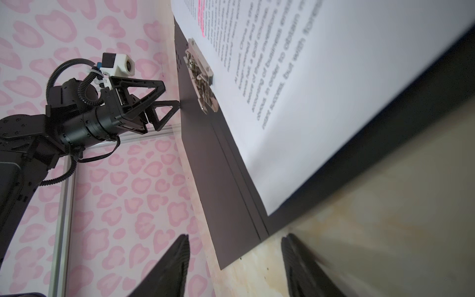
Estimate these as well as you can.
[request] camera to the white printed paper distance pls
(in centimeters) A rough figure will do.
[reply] 7
